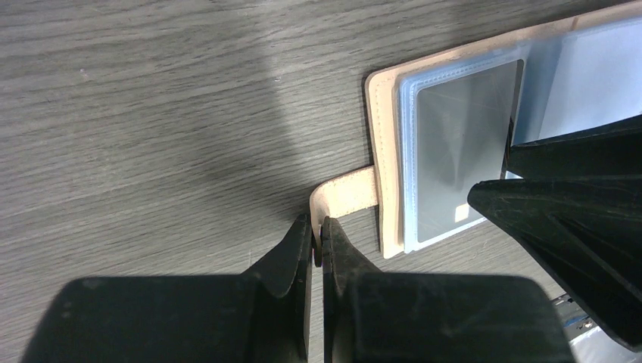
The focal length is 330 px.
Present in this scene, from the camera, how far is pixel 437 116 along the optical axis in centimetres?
14.1

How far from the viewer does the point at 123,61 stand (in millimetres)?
97

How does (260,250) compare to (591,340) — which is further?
(591,340)

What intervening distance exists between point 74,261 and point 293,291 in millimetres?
98

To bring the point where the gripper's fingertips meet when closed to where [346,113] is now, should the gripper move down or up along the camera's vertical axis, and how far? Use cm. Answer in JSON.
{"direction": "up", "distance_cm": 4.6}

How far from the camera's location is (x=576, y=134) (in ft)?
0.46

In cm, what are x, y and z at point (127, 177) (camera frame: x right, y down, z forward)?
(-6.8, -0.2, 11.4)

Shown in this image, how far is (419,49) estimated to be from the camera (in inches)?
5.13

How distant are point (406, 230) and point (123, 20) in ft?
0.48

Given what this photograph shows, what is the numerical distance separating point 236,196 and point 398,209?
0.08 m

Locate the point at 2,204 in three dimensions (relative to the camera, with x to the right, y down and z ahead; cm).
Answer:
(-10.2, 0.7, 10.4)

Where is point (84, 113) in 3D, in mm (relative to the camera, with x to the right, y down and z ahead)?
(-73, -21, 100)

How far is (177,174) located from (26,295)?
7.3cm

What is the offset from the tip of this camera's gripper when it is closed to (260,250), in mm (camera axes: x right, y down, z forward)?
(-25, 13, 3)

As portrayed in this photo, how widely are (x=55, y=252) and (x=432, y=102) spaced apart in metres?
0.16

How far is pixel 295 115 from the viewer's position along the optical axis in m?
0.12

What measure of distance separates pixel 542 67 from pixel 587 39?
2.6 centimetres

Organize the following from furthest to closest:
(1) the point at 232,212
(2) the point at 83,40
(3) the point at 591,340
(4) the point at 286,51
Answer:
(3) the point at 591,340 → (1) the point at 232,212 → (4) the point at 286,51 → (2) the point at 83,40

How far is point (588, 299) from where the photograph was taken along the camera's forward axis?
0.13 meters

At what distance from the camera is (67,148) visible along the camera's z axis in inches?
4.04

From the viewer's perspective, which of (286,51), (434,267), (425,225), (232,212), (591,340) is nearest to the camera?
(286,51)

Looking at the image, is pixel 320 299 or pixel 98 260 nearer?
pixel 98 260

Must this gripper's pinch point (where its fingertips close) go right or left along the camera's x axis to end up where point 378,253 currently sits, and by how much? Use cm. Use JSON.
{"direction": "right", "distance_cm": 3.5}

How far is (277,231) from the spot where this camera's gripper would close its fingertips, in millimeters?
17

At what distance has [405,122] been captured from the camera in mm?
137

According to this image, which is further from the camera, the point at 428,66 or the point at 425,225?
the point at 425,225

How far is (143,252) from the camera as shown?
13.0 centimetres
